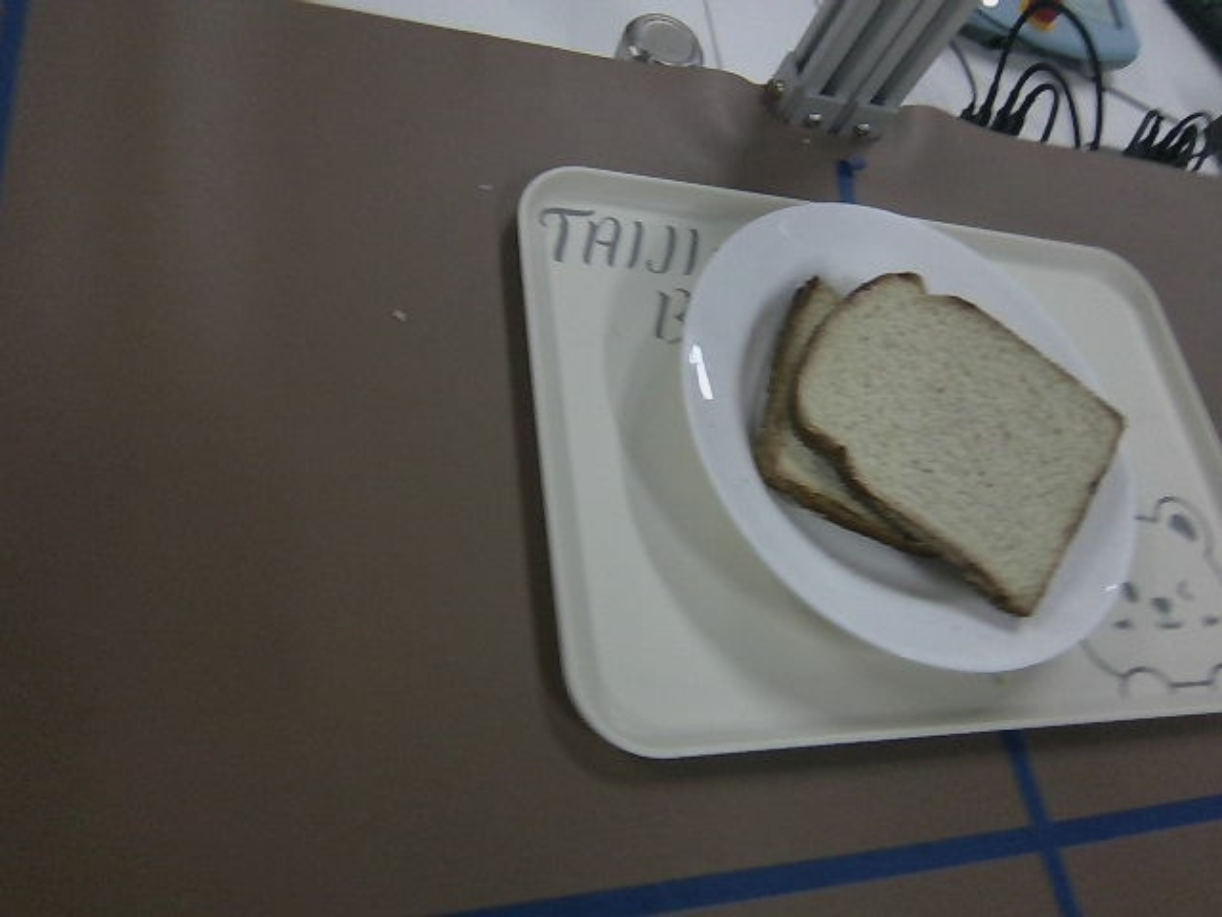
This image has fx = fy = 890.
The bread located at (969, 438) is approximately 144 mm in width.
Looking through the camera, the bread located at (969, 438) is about 389 mm away.
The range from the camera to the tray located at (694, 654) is 343 mm.
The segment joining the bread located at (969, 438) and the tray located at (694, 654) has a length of 158 mm.
